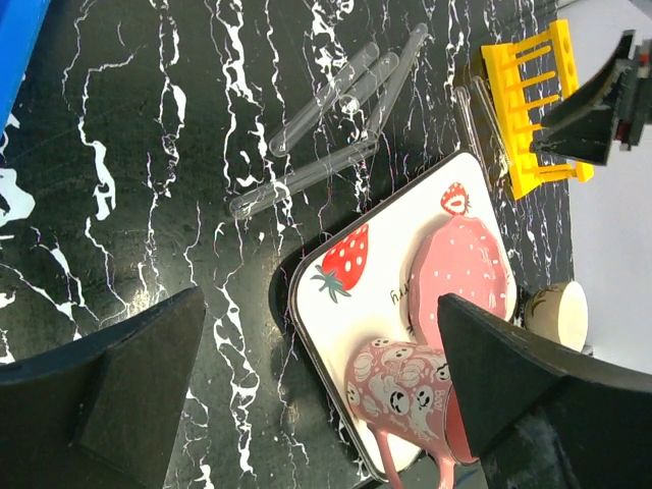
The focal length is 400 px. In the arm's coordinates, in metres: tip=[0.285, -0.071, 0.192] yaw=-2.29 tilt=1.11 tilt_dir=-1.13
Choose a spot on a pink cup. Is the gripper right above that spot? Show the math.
Pink cup: pixel (399, 386)
Spot straight below the gripper: (168, 290)
Offset right in the picture ≈ 0.172 m
Offset up in the picture ≈ -0.079 m
Picture right, in the arm's axes = (cos(yaw), sin(yaw)) = (cos(-2.29), sin(-2.29)) = (-0.659, -0.752)
Picture up, in the arm's axes = (-sin(yaw), cos(yaw)) = (0.752, -0.659)
Move = offset right · picture right + offset up · picture up = 0.172 · (-0.659, -0.752) + (-0.079) · (0.752, -0.659) = (-0.173, -0.077) m
New position = tip + move = (0.285, -0.071) + (-0.173, -0.077) = (0.112, -0.148) m
Distance to move = √((-0.173)² + (-0.077)²) = 0.189 m
Lined up (within 0.02 m)? 0.189 ≥ 0.02, so no
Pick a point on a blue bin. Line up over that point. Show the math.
Blue bin: pixel (25, 24)
Spot straight below the gripper: (168, 290)
Offset right in the picture ≈ -0.094 m
Offset up in the picture ≈ 0.117 m
Picture right, in the arm's axes = (cos(yaw), sin(yaw)) = (cos(-2.29), sin(-2.29)) = (-0.659, -0.752)
Picture up, in the arm's axes = (-sin(yaw), cos(yaw)) = (0.752, -0.659)
Move = offset right · picture right + offset up · picture up = -0.094 · (-0.659, -0.752) + 0.117 · (0.752, -0.659) = (0.150, -0.006) m
New position = tip + move = (0.285, -0.071) + (0.150, -0.006) = (0.435, -0.077) m
Distance to move = √(0.150² + (-0.006)²) = 0.150 m
Lined up already (within 0.02 m)? 0.150 ≥ 0.02, so no
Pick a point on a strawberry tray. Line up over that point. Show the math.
Strawberry tray: pixel (349, 285)
Spot straight below the gripper: (168, 290)
Offset right in the picture ≈ 0.176 m
Offset up in the picture ≈ 0.005 m
Picture right, in the arm's axes = (cos(yaw), sin(yaw)) = (cos(-2.29), sin(-2.29)) = (-0.659, -0.752)
Picture up, in the arm's axes = (-sin(yaw), cos(yaw)) = (0.752, -0.659)
Move = offset right · picture right + offset up · picture up = 0.176 · (-0.659, -0.752) + 0.005 · (0.752, -0.659) = (-0.112, -0.136) m
New position = tip + move = (0.285, -0.071) + (-0.112, -0.136) = (0.173, -0.207) m
Distance to move = √((-0.112)² + (-0.136)²) = 0.176 m
Lined up already (within 0.02 m)? 0.176 ≥ 0.02, so no
